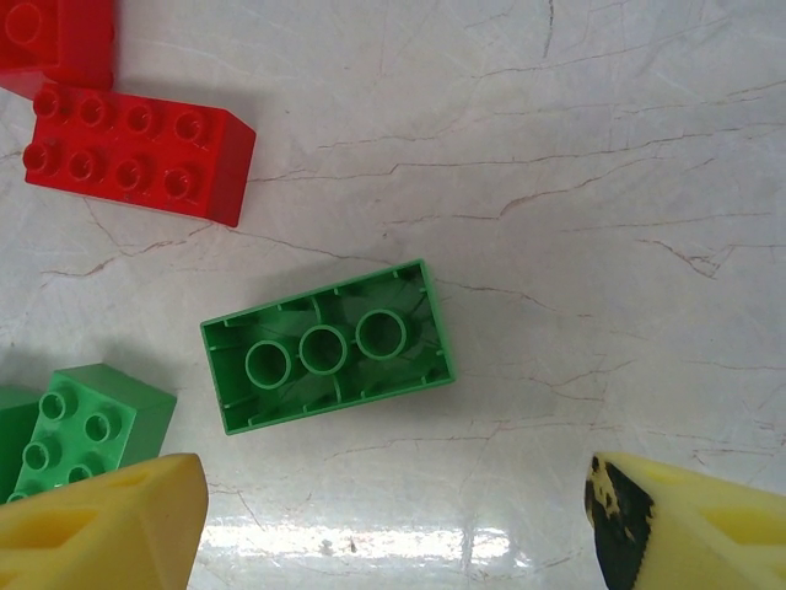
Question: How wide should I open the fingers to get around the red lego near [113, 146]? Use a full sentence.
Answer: A gripper closing on the red lego near [113, 146] needs an opening of about 3.1 cm.

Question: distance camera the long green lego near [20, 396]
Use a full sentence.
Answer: Relative to the camera, the long green lego near [20, 396] sits at a depth of 16.0 cm.

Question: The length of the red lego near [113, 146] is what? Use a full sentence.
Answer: At its longest, the red lego near [113, 146] measures roughly 6.5 cm.

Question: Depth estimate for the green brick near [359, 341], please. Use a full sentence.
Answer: Seen from the camera, the green brick near [359, 341] lies at a depth of 12.4 cm.

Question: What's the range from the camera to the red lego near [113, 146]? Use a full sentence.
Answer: Relative to the camera, the red lego near [113, 146] sits at a depth of 14.2 cm.

